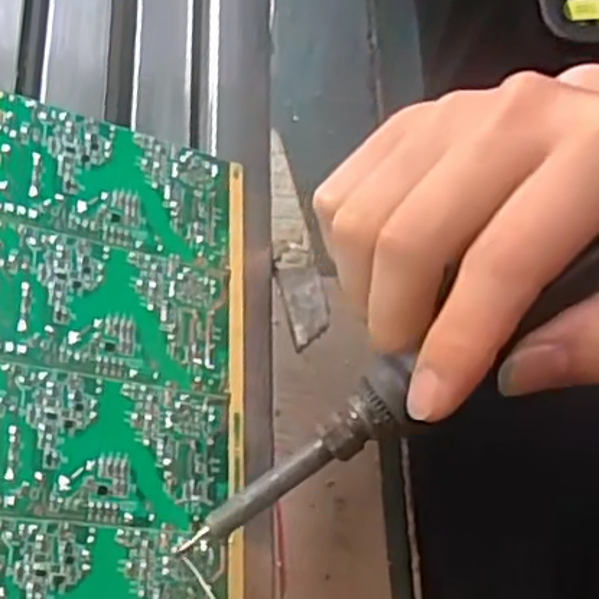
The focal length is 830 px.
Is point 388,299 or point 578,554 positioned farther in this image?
point 578,554

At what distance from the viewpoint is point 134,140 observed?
279 millimetres

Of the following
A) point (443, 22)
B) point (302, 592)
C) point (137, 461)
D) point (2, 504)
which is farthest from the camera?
point (443, 22)

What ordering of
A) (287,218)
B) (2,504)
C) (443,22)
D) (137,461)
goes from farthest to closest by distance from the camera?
(443,22) > (287,218) > (137,461) > (2,504)

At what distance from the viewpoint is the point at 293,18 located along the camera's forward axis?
0.412m

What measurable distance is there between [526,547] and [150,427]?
9.89 inches

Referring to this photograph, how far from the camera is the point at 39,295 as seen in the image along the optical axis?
240 millimetres

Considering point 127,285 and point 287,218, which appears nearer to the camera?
point 127,285

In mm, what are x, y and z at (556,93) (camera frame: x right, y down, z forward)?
(63, -52, 228)

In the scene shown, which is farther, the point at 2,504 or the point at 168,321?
the point at 168,321

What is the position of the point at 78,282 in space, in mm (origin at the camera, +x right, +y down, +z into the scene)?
(-67, -5, 249)

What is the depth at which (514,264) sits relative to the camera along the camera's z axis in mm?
211

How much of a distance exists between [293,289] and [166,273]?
94mm

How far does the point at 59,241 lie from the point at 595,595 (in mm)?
316

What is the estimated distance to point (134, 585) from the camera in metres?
0.229

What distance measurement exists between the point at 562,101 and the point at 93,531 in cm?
16.8

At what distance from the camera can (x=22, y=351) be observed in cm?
23.1

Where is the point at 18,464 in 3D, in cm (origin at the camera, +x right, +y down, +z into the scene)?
(-7.8, 4.5, 21.9)

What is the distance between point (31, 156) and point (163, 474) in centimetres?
10.7

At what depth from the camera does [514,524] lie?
1.413 ft

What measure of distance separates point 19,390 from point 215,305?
0.076 metres

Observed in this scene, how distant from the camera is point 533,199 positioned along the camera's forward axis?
215mm

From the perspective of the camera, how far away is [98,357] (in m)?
0.245
